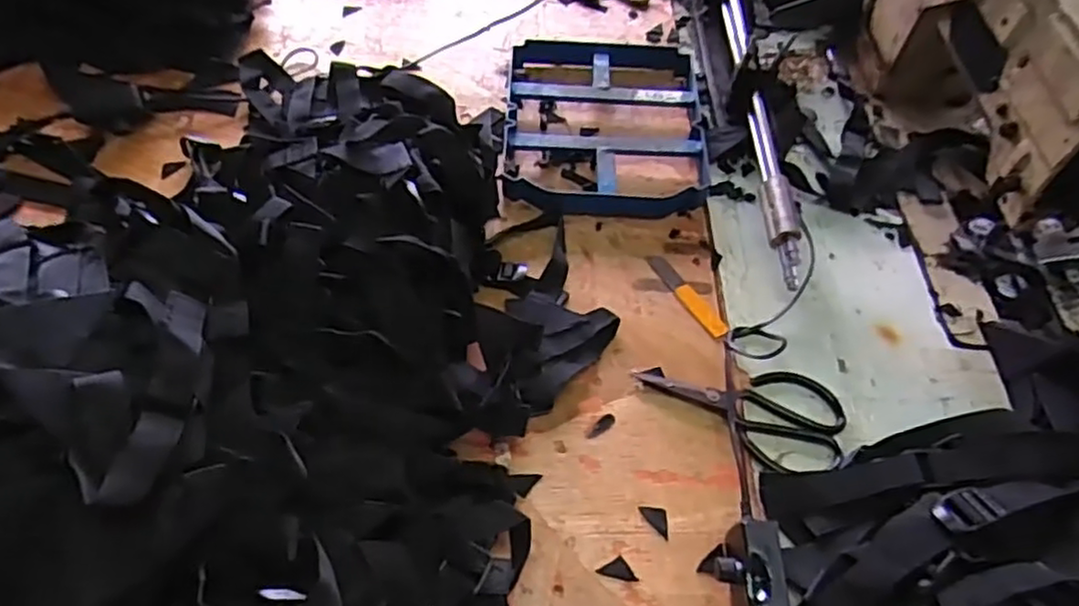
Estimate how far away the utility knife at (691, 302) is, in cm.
67.0
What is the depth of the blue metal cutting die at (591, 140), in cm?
77.6
